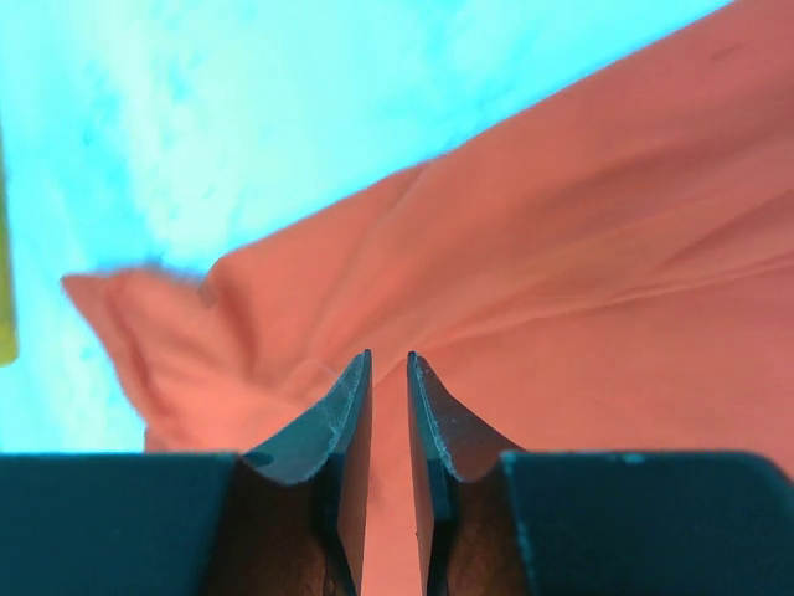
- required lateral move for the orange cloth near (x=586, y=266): right
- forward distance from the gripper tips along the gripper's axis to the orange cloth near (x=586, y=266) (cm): 6
